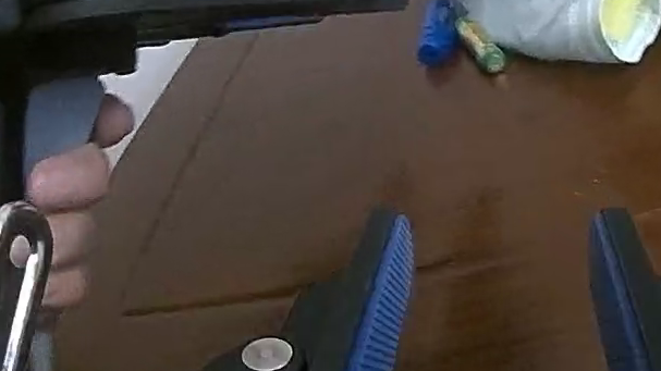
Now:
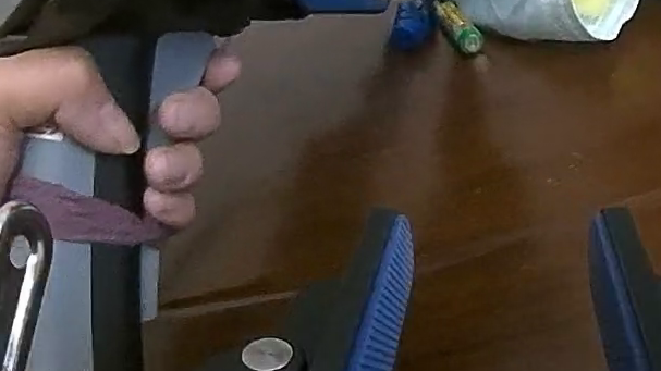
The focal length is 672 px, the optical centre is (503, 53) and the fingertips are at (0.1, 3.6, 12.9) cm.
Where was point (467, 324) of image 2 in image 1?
[473, 327]
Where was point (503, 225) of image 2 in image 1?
[517, 234]
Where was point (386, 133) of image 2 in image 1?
[407, 145]
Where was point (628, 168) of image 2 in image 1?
[640, 180]
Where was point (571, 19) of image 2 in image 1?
[598, 41]
